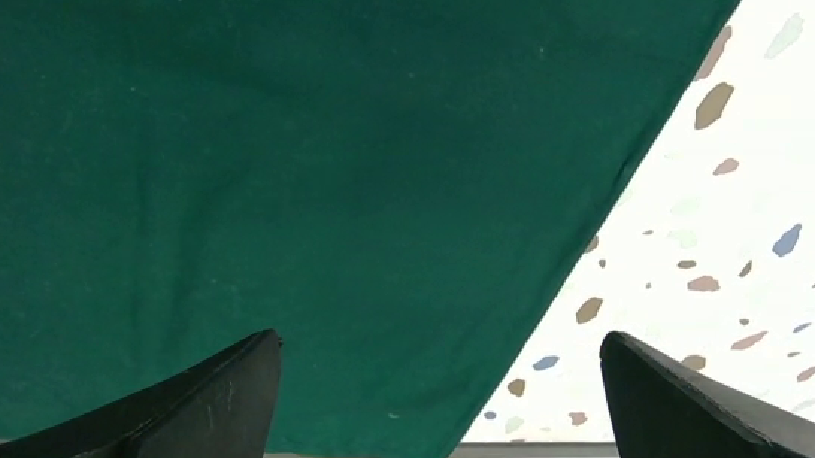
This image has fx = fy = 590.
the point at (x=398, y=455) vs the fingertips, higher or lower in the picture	Lower
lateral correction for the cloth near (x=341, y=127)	Left by 3.5 cm
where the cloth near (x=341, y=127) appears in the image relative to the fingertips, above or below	Above
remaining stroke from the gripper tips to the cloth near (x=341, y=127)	9.0 cm
